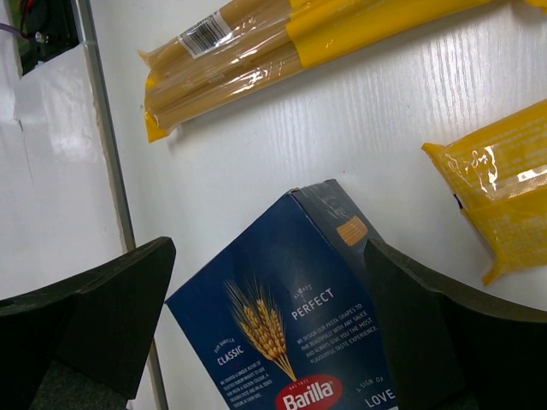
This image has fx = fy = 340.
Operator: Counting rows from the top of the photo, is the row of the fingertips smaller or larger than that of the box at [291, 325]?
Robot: smaller
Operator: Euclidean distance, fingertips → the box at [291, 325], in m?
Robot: 0.064
